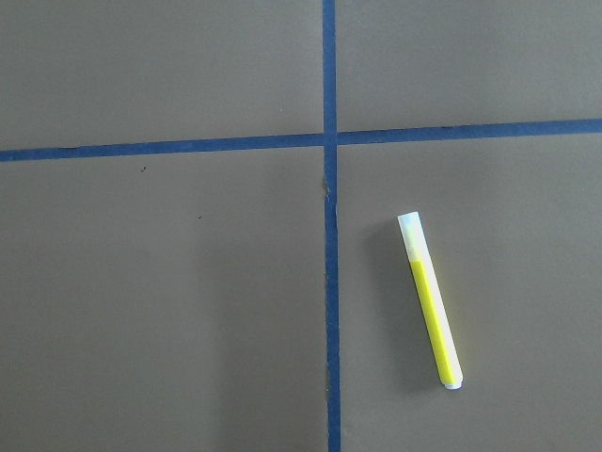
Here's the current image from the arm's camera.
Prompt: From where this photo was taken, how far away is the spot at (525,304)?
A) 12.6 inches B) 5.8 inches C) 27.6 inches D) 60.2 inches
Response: A) 12.6 inches

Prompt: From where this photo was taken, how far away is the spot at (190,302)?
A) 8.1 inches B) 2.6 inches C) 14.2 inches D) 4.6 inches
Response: C) 14.2 inches

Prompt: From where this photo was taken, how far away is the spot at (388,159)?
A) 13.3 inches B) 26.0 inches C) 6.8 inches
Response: A) 13.3 inches

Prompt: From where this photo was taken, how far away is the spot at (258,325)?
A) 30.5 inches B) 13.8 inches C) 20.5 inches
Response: B) 13.8 inches

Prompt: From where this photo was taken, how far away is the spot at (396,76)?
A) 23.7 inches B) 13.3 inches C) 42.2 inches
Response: B) 13.3 inches

